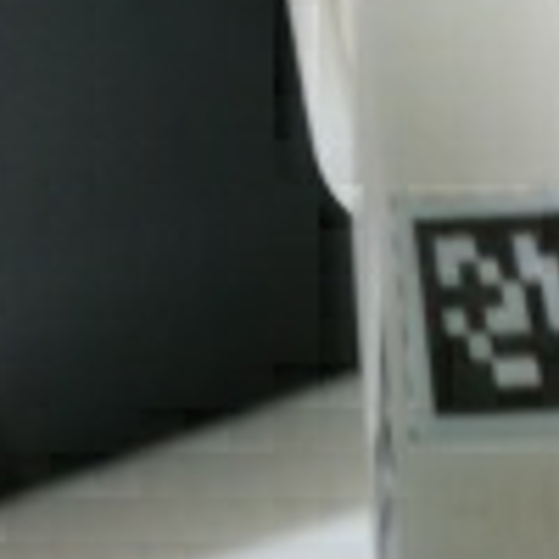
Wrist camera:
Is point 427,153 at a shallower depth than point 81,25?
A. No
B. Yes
B

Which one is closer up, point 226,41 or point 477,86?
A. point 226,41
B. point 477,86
B

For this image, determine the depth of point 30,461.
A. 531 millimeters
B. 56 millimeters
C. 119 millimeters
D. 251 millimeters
D

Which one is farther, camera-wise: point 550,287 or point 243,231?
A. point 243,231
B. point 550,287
A

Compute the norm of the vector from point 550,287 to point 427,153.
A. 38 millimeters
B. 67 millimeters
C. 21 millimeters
C

